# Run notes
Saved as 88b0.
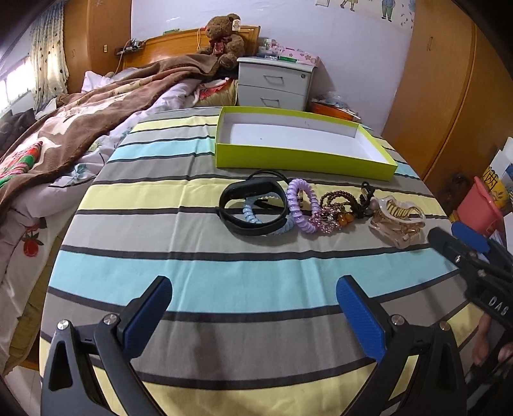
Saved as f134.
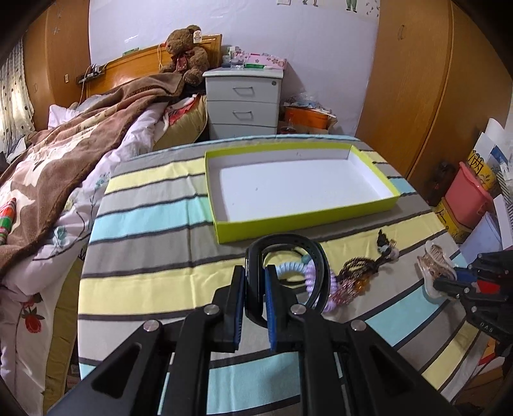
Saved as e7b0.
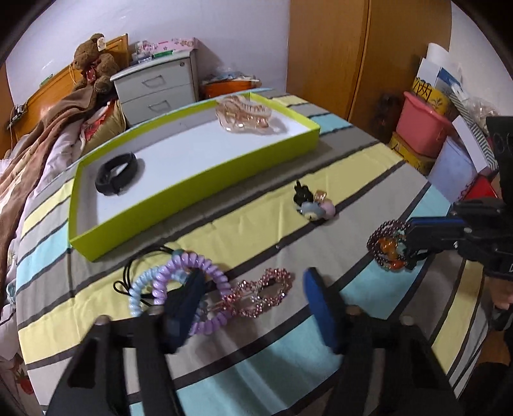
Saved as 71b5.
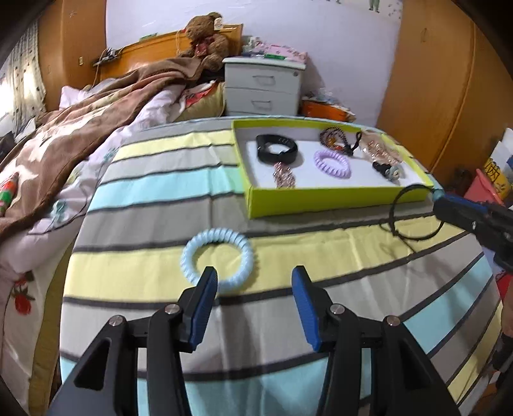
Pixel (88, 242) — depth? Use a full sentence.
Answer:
The estimated depth of pixel (88, 242) from the camera is 14cm.
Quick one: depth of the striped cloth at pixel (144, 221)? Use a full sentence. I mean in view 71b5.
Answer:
The distance between the lens and the striped cloth at pixel (144, 221) is 17cm.
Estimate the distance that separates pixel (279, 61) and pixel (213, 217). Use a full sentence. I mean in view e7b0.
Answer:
The actual distance between pixel (279, 61) and pixel (213, 217) is close to 144cm.
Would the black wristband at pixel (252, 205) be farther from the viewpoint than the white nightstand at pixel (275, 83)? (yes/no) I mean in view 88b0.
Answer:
no
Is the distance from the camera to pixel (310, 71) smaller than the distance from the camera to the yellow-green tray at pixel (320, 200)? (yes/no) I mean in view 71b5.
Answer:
no
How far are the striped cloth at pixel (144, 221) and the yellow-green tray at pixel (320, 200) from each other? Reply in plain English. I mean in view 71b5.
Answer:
Straight-line distance, the striped cloth at pixel (144, 221) to the yellow-green tray at pixel (320, 200): 17cm.
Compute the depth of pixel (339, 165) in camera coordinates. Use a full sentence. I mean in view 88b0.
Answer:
From the lens, pixel (339, 165) is about 24cm away.
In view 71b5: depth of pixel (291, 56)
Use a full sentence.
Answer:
From the lens, pixel (291, 56) is about 86cm away.
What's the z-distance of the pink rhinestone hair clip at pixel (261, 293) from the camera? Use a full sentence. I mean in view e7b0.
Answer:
By my estimate, the pink rhinestone hair clip at pixel (261, 293) is 13cm from the camera.
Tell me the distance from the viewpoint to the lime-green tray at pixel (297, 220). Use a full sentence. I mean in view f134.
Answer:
In camera coordinates, the lime-green tray at pixel (297, 220) has a depth of 22cm.
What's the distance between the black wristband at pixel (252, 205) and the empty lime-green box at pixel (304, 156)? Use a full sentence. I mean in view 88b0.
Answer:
In the real scene, the black wristband at pixel (252, 205) and the empty lime-green box at pixel (304, 156) are separated by 9cm, point to point.
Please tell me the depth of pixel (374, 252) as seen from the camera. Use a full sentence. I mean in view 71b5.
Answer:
The distance between the lens and pixel (374, 252) is 16cm.
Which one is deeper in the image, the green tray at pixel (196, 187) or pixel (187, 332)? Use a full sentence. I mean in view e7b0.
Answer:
For pixel (187, 332) versus the green tray at pixel (196, 187), the deeper object is the green tray at pixel (196, 187).
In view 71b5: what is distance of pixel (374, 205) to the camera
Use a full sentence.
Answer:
The z-distance from the camera to pixel (374, 205) is 20cm.
